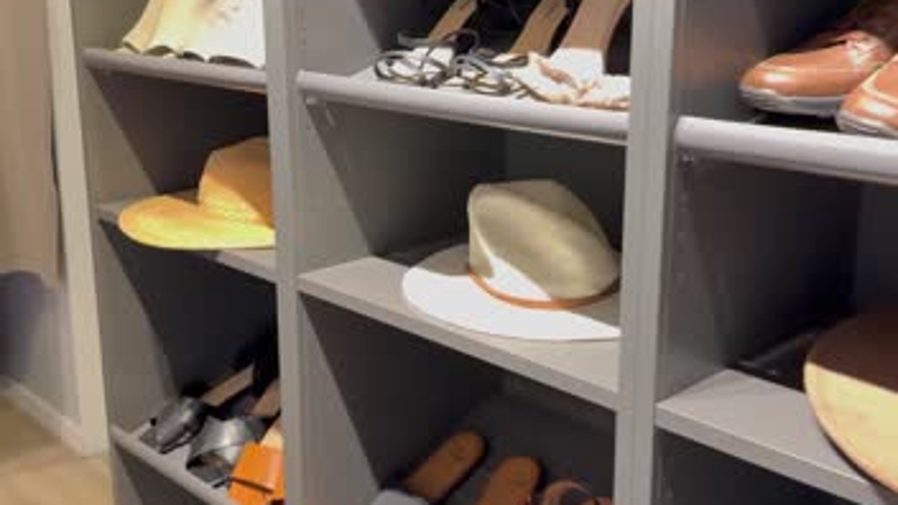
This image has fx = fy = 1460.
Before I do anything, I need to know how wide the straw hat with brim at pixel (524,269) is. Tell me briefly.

Around 0.29 m, I'd say.

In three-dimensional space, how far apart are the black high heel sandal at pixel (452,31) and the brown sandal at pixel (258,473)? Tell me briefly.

~0.80 m

